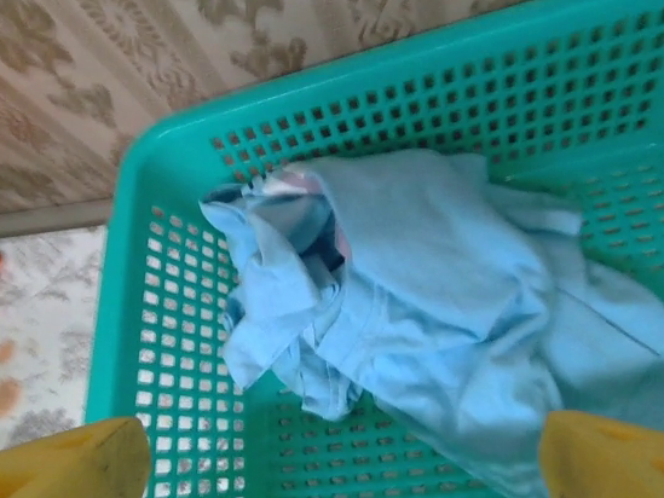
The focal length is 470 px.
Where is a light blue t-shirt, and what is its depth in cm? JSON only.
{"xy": [432, 281], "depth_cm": 23.3}
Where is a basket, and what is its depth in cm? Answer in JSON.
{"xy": [119, 281], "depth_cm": 24.0}
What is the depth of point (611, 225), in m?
0.279
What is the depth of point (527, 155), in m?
0.297
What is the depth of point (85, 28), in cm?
26.6
